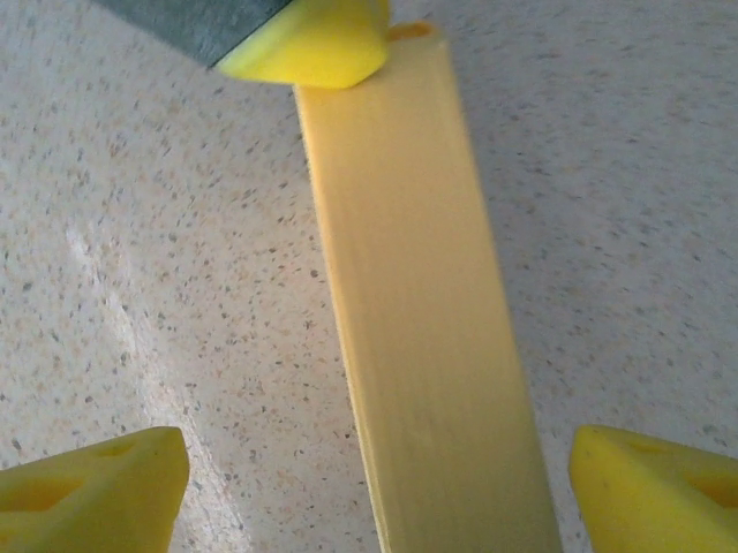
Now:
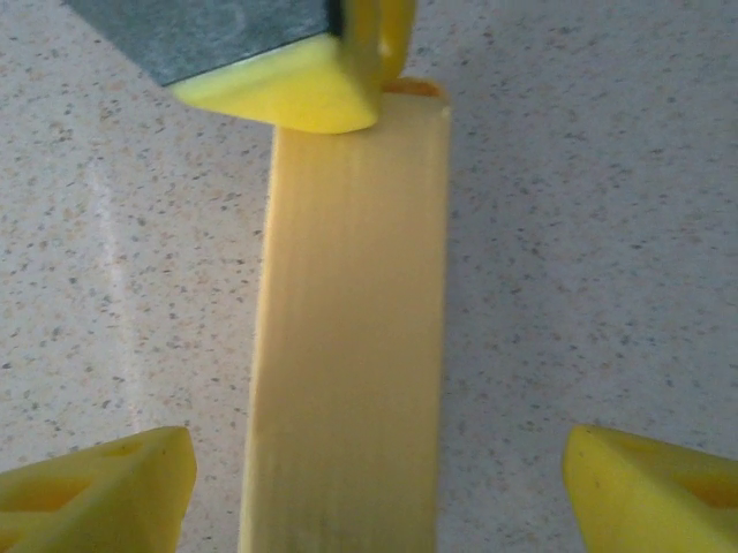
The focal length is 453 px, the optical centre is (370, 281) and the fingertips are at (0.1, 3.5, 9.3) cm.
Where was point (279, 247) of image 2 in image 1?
[330, 202]
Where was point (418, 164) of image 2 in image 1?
[429, 97]
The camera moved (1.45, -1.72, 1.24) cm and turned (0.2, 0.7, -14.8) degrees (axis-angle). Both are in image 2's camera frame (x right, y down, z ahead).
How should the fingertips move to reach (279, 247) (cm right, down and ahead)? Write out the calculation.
Match in image 1: (330, 202)
Lens distortion: small
Corrected for the turn = (330, 202) rotated by (-0.2, -0.7, 14.8) degrees = (346, 195)
Disparity in x = 346 − 279 = 67 px
Pixels from centre = 346 − 370 = -24 px
Depth = (focal length × move right − pixels from centre × move ahead) / disparity = (453 × 1.45 − (-24) × 1.24) / 67 = (656.85 − (-29.76)) / 67 = 686.61 / 67 = 10.2 cm
Right of the camera = (x − centre x) × depth / focal length = (279 − 370) × 10.2 / 453 = -2.0 cm
Down from the camera = (y − centre y) × depth / focal length = (247 − 281) × 10.2 / 453 = -0.8 cm
Offset = (right, down, depth) − fingertips = (-2.0, -0.8, 10.2) − (0.1, 3.5, 9.3) = (-2.1, -4.3, 0.9) cm
Between the fingers? no
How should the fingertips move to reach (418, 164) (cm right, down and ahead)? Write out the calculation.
Match in image 1: (429, 97)
Lens distortion: small
Corrected for the turn = (429, 97) rotated by (-0.2, -0.7, 14.8) degrees = (468, 120)
Disparity in x = 468 − 418 = 50 px
Pixels from centre = 468 − 370 = 98 px
Depth = (focal length × move right − pixels from centre × move ahead) / disparity = (453 × 1.45 − 98 × 1.24) / 50 = (656.85 − 121.52) / 50 = 535.33 / 50 = 10.7 cm
Right of the camera = (x − centre x) × depth / focal length = (418 − 370) × 10.7 / 453 = 1.1 cm
Down from the camera = (y − centre y) × depth / focal length = (164 − 281) × 10.7 / 453 = -2.8 cm
Offset = (right, down, depth) − fingertips = (1.1, -2.8, 10.7) − (0.1, 3.5, 9.3) = (1.0, -6.3, 1.4) cm
Between the fingers? no
